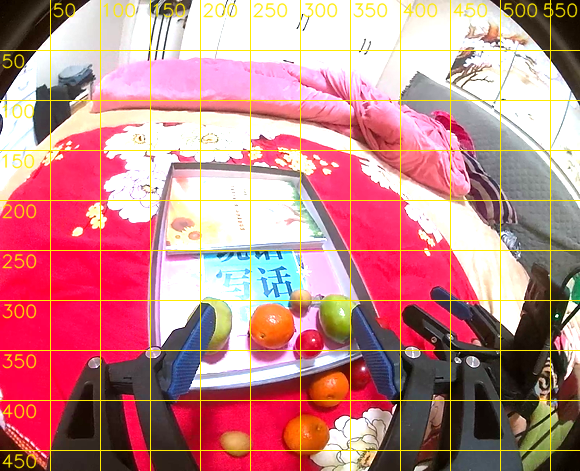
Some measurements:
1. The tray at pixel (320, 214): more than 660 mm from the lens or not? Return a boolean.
False
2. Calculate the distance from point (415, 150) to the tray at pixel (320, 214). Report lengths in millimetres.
That's roughly 495 mm.
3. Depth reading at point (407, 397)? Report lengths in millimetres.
Somewhere near 52 mm.
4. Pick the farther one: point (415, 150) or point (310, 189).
That would be point (415, 150).
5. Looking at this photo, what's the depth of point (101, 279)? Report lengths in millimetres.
Maybe 184 mm.
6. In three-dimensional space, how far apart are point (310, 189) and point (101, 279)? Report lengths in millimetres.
The distance is about 327 mm.
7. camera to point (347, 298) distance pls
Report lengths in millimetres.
I'd say 225 mm.
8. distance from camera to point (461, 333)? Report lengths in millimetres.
Around 273 mm.
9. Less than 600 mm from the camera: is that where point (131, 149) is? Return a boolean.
True
